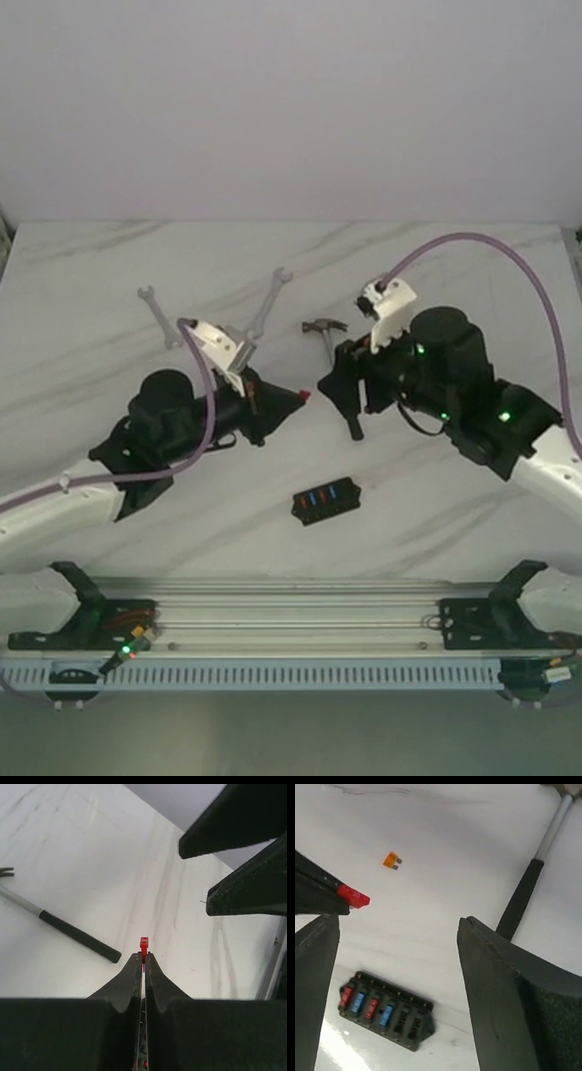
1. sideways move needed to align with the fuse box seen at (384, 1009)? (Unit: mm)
Left: 14 millimeters
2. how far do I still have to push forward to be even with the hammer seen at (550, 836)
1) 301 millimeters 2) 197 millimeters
2
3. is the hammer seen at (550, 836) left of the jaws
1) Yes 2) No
2
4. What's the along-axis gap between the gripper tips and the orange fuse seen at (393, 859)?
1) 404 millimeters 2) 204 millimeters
2
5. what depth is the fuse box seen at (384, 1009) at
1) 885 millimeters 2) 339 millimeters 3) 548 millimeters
2
